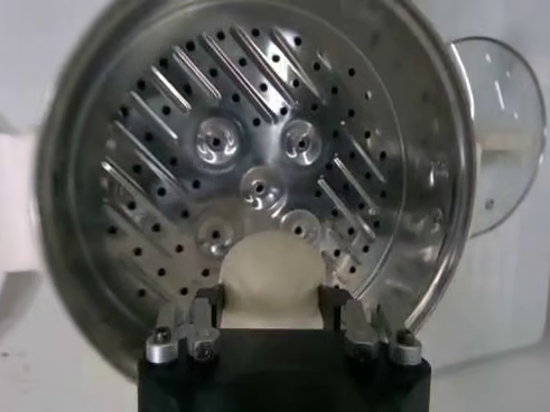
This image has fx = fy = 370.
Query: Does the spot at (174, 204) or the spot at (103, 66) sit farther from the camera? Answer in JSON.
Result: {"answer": "spot at (174, 204)"}
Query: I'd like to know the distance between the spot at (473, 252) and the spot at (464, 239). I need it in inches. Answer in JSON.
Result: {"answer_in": 14.0}
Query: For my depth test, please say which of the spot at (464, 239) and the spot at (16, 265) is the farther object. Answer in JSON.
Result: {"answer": "spot at (464, 239)"}
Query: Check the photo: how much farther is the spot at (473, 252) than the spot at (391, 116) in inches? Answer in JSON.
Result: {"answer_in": 10.3}
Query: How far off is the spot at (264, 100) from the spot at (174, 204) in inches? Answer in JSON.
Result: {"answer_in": 4.3}
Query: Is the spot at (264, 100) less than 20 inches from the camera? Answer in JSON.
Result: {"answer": true}
